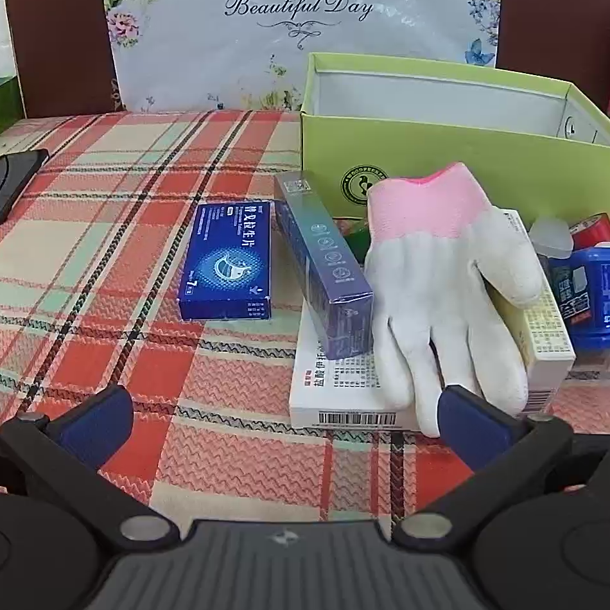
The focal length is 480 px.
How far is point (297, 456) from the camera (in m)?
0.21
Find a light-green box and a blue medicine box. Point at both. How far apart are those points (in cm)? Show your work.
Light-green box: pixel (539, 146), depth ≈ 30.5 cm
Blue medicine box: pixel (225, 282), depth ≈ 29.0 cm
Gap across the image ≈ 24.2 cm
Depth gap = 30.5 − 29.0 = 1.5 cm
Distance = √(gap across the image² + depth gap²) = √(24.2² + 1.5²) = 24.2 cm
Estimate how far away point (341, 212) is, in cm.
36.5
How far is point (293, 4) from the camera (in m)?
0.50
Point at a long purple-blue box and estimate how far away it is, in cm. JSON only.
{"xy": [339, 294], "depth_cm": 22.0}
